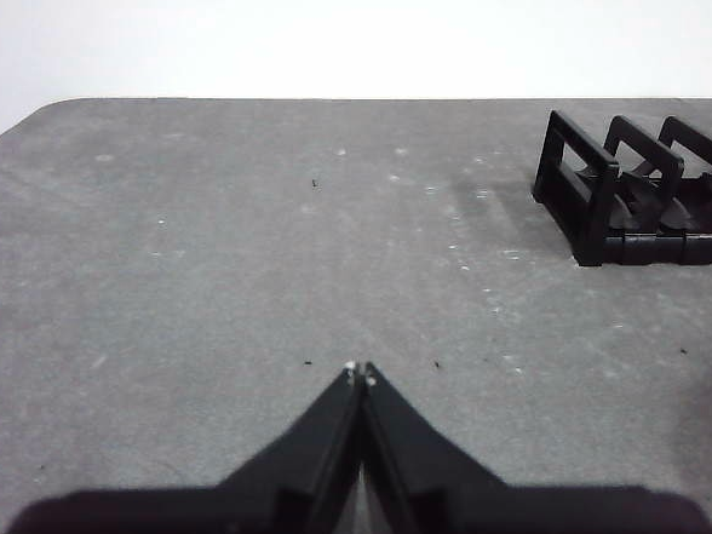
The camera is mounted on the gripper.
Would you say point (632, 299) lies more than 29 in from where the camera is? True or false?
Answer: false
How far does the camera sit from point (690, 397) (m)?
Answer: 0.288
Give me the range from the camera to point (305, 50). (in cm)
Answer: 71.7
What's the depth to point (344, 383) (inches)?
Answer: 4.6
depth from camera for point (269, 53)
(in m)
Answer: 0.717
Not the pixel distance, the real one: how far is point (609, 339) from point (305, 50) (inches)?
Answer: 21.7
